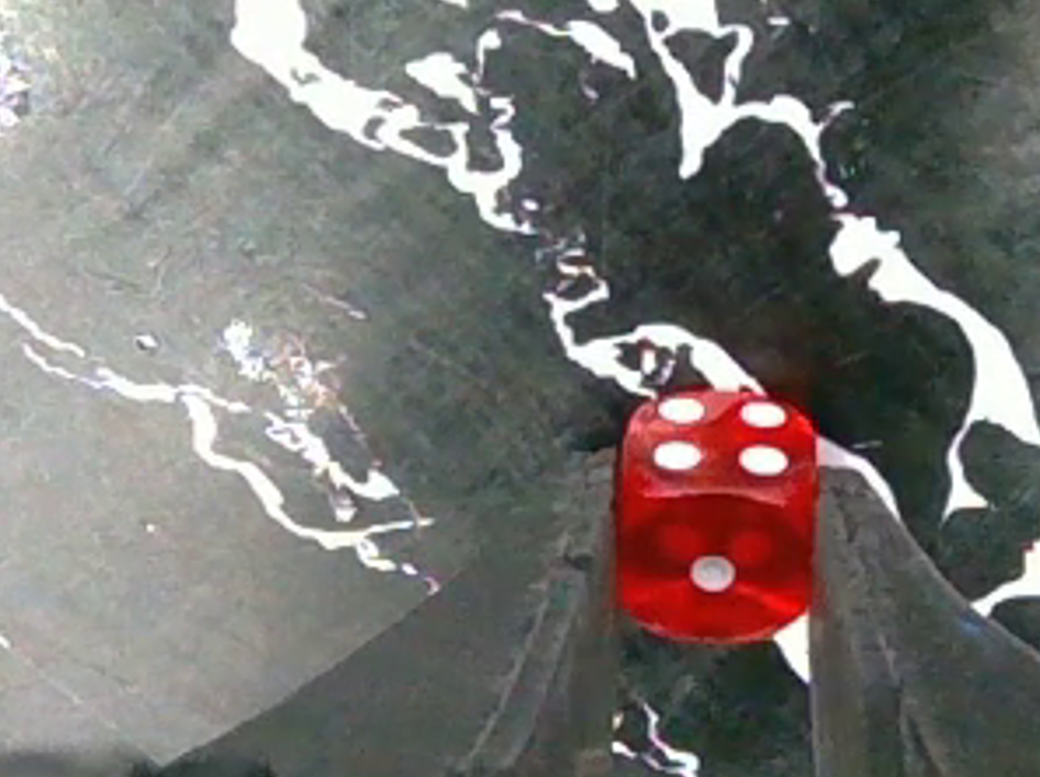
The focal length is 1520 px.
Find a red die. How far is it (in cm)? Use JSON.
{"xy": [716, 449], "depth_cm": 13.9}
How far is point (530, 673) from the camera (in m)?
0.09
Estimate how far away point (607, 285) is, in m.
0.14
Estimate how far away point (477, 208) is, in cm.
13.7
